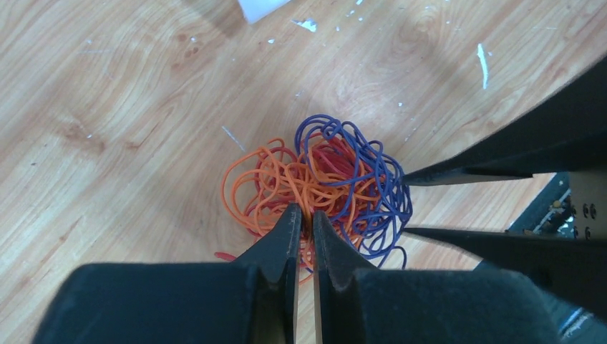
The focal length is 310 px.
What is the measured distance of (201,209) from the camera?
0.703 feet

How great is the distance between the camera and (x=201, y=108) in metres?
0.208

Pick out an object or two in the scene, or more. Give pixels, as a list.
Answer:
- cables (326, 178)

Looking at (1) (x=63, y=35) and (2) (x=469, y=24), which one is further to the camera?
(2) (x=469, y=24)

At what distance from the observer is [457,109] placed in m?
0.236

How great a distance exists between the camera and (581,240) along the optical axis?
0.303 ft

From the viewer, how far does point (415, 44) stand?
22.6cm

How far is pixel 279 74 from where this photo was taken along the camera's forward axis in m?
0.213

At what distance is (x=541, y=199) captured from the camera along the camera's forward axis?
0.265 meters

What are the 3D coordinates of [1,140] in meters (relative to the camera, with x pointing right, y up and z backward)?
(-0.192, 0.021, -0.191)

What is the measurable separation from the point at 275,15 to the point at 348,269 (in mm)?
189

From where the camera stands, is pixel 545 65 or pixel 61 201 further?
pixel 545 65

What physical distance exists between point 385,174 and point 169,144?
142mm

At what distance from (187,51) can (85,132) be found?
0.276 ft

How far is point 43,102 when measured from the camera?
0.632 ft

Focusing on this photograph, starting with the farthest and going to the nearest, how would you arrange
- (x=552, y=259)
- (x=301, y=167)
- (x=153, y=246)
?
(x=153, y=246), (x=301, y=167), (x=552, y=259)

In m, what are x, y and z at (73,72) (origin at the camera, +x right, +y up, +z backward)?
(-0.149, 0.065, -0.194)

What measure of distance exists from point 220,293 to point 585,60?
336mm
